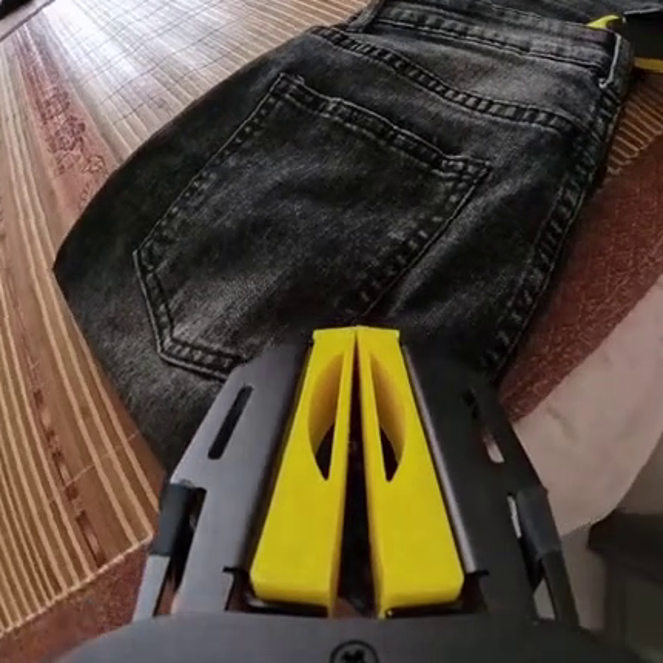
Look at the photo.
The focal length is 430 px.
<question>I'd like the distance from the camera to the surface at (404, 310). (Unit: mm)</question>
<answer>331 millimeters</answer>
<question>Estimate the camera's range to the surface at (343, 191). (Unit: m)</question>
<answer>0.388 meters</answer>
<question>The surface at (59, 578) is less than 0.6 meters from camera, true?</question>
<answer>yes</answer>
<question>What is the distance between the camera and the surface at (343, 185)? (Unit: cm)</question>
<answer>39.0 centimeters</answer>
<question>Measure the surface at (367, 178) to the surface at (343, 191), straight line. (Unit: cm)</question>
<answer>2.7 centimeters</answer>
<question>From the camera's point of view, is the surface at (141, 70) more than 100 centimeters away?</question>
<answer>no</answer>
